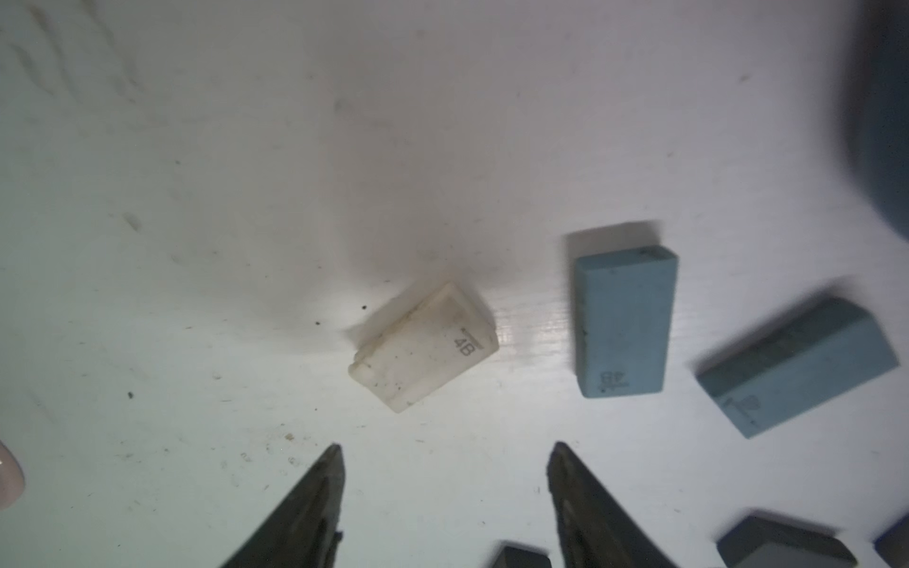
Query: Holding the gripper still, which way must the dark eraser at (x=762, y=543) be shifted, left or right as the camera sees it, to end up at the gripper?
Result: left
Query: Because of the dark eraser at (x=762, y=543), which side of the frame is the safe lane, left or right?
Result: left
